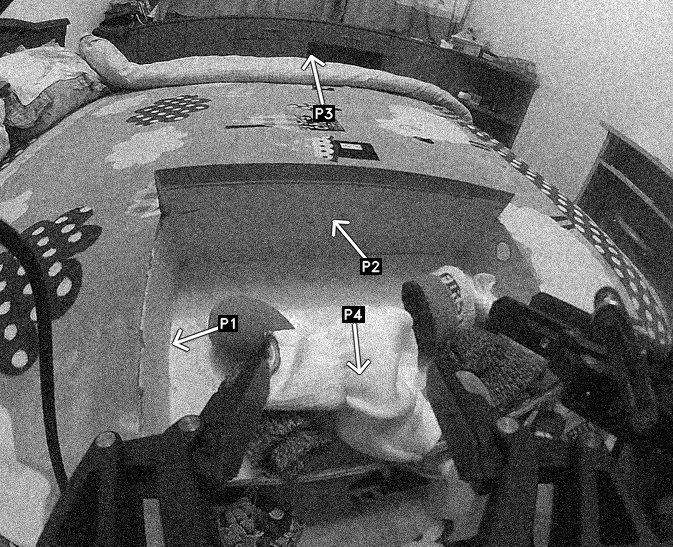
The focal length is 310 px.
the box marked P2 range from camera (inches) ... 9.0
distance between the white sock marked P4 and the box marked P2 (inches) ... 5.3
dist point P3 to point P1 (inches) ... 93.4
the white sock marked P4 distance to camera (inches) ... 4.7
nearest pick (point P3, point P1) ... point P1
